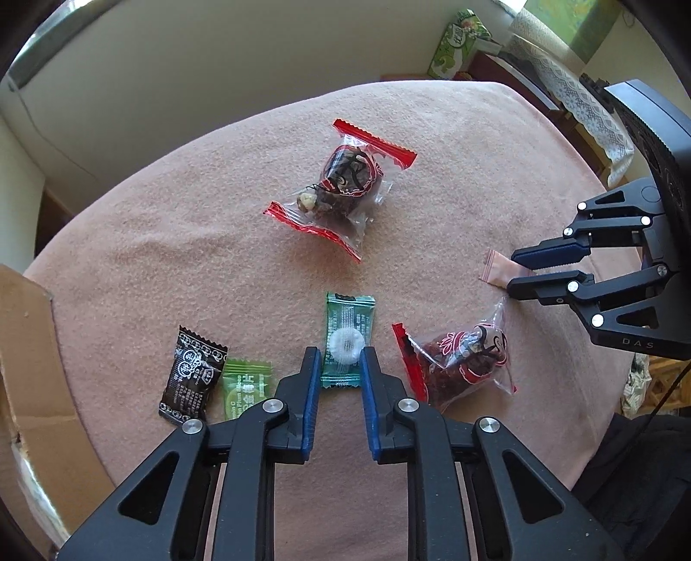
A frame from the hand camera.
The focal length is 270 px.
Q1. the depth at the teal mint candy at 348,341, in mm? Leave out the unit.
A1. 125

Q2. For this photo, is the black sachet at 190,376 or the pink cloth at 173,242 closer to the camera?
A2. black sachet

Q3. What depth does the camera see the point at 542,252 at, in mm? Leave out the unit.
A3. 137

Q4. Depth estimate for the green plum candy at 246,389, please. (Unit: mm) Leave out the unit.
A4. 109

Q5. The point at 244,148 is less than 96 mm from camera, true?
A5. no

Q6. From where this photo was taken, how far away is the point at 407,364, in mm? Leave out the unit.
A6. 114

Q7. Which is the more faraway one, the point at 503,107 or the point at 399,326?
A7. point at 503,107

